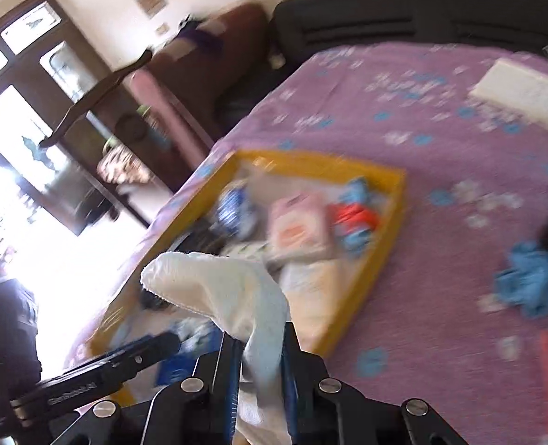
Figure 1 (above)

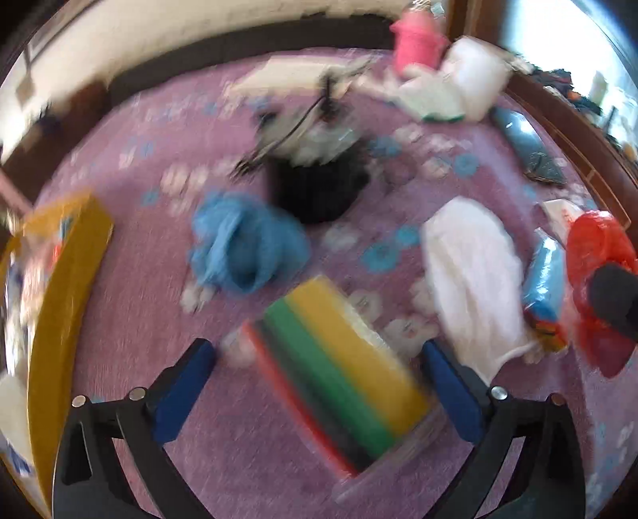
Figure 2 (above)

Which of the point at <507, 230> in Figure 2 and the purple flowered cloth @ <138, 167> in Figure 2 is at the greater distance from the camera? The purple flowered cloth @ <138, 167> in Figure 2
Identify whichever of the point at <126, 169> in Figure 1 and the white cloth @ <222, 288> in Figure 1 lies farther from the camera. The point at <126, 169> in Figure 1
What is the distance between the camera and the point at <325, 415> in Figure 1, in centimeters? 6.4 cm
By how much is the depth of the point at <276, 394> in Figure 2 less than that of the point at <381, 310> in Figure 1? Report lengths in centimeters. 11.0 cm
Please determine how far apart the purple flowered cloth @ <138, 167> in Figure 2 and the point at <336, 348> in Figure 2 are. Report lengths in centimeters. 25.9 cm
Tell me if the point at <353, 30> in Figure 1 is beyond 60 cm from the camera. Yes
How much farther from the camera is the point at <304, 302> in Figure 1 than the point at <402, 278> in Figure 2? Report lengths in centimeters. 8.9 cm
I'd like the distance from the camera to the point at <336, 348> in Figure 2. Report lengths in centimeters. 9.3 cm
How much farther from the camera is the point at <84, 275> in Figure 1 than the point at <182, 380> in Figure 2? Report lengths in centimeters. 190.7 cm
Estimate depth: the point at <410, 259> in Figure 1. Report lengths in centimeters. 22.7 cm
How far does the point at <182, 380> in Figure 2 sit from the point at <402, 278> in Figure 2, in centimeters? 11.8 cm
